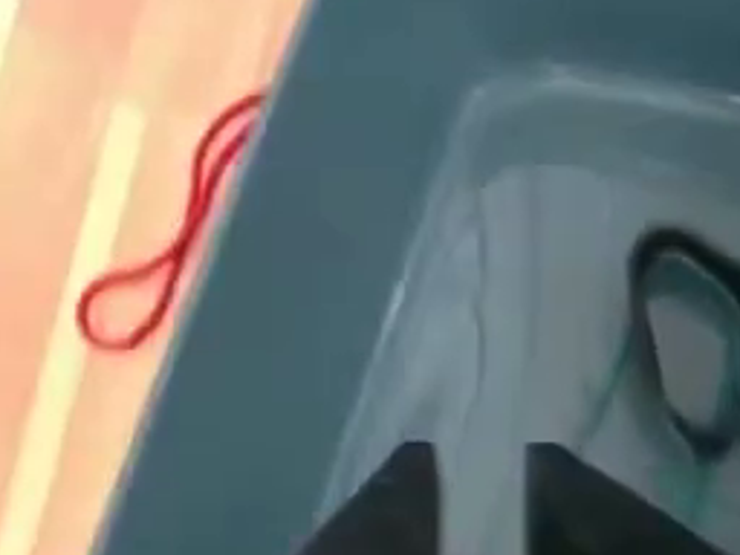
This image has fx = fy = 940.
Measured point to point, the surface at (x=397, y=137) and the small blue-teal plastic bin near (x=299, y=290) are 5.1 cm apart.
From where the picture was taken, the small blue-teal plastic bin near (x=299, y=290) is about 21.2 cm away.
The surface at (x=550, y=53) and the surface at (x=429, y=267) sit about 6.6 cm from each other.
The photo places the surface at (x=680, y=492) at a depth of 22.0 cm.
Of the two, the surface at (x=550, y=53) and the surface at (x=13, y=108), the one nearest the camera is the surface at (x=550, y=53).
Seen from the camera, the surface at (x=429, y=267) lies at a depth of 25.2 cm.
The real-world distance between the surface at (x=504, y=354) and the surface at (x=680, y=492) is approximately 5.4 cm.
